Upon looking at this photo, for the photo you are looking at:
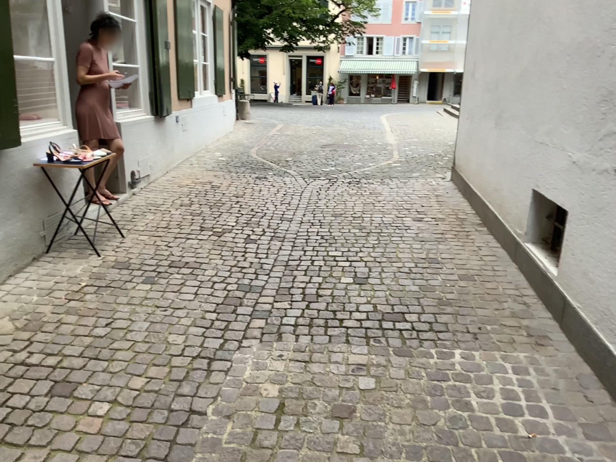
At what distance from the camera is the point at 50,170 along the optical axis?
357 centimetres

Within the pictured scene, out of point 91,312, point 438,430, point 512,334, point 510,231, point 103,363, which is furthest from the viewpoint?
point 510,231

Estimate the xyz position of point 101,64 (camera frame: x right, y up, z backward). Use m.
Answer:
(-1.76, 1.45, -4.44)

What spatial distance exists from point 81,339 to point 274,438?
1237 mm

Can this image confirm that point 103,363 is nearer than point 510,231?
Yes

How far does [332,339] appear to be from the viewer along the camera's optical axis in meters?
2.68

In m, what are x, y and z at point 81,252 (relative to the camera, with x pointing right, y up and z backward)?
(-1.62, -0.16, -3.74)

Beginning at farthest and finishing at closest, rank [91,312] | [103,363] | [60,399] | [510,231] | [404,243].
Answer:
1. [404,243]
2. [510,231]
3. [91,312]
4. [103,363]
5. [60,399]

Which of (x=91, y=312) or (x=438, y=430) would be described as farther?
(x=91, y=312)

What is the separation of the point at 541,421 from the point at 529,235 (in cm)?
160

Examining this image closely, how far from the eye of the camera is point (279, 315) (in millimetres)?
2943

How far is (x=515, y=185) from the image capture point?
12.4 ft

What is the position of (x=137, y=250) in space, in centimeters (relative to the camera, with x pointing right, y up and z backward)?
(-124, -14, -383)

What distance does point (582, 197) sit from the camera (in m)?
2.41

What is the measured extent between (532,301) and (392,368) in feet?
3.93

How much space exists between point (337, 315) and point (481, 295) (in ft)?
3.07

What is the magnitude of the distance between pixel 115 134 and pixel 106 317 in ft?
7.99

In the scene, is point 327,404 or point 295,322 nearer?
point 327,404

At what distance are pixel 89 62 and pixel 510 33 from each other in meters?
3.50

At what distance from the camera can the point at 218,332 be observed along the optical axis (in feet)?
9.02

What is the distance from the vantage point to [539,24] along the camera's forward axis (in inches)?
130

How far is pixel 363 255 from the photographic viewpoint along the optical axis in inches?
151

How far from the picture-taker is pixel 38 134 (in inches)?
144
